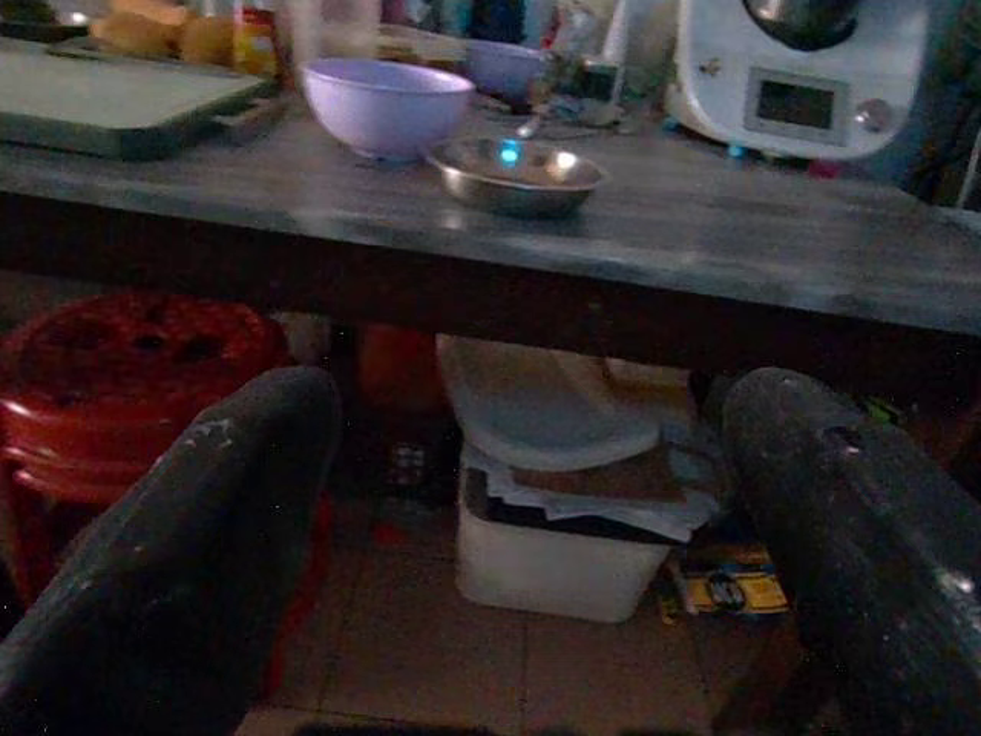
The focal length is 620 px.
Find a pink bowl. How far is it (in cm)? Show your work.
Pixel: (387, 108)
Edge pixels: (307, 99), (460, 121)
Size in pixels = sqrt((460 - 307)**2 + (121 - 99)**2) = 155 px
Real size ~ 12.8 cm
Depth = focal length * real size / size in pixels = 620 * 12.8 / 155 = 51.2 cm
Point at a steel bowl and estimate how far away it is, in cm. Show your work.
Pixel: (515, 192)
Edge pixels: (434, 165), (594, 189)
Size in pixels = sqrt((594 - 434)**2 + (189 - 165)**2) = 162 px
Real size ~ 11.7 cm
Depth = focal length * real size / size in pixels = 620 * 11.7 / 162 = 44.8 cm
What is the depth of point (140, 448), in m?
0.621
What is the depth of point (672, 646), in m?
0.962
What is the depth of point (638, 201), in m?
0.522
